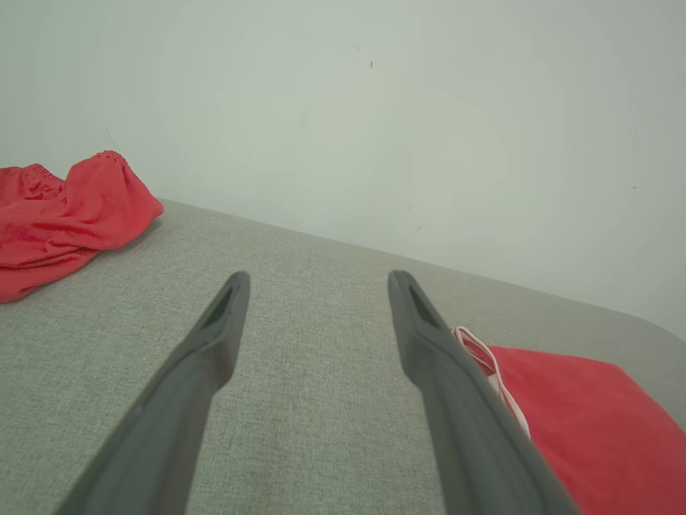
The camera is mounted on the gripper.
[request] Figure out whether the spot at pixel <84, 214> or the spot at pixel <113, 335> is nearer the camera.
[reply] Measured from the camera, the closer of the spot at pixel <113, 335> and the spot at pixel <84, 214> is the spot at pixel <113, 335>.
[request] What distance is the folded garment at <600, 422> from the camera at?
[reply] Measured from the camera, the folded garment at <600, 422> is 25.1 centimeters away.
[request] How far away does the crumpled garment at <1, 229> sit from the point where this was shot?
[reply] Measured from the camera, the crumpled garment at <1, 229> is 23.5 centimeters away.
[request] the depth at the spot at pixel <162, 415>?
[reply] Relative to the camera, the spot at pixel <162, 415> sits at a depth of 5.8 centimeters.
